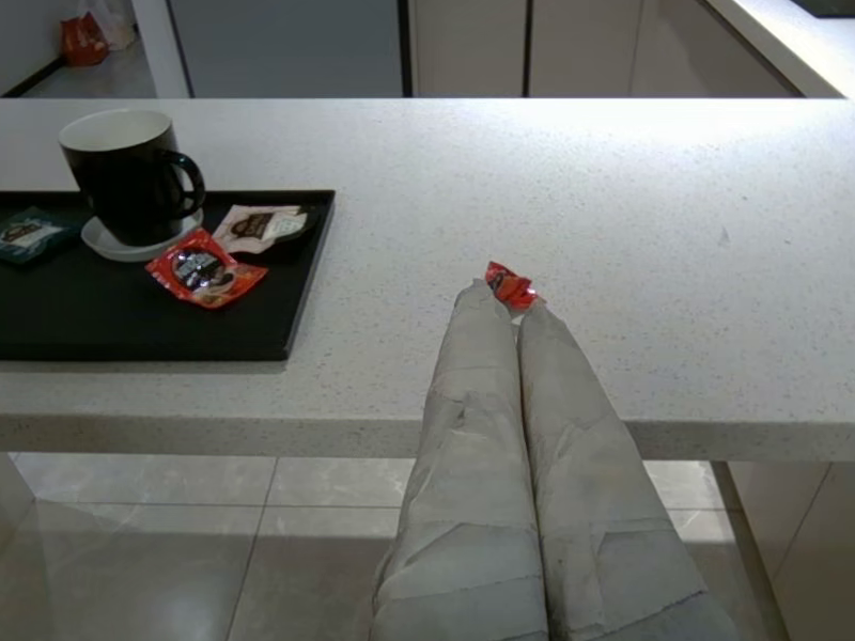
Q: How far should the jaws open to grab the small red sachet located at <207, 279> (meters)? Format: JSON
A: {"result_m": 0.072}
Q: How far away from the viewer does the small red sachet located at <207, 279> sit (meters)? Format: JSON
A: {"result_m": 0.559}
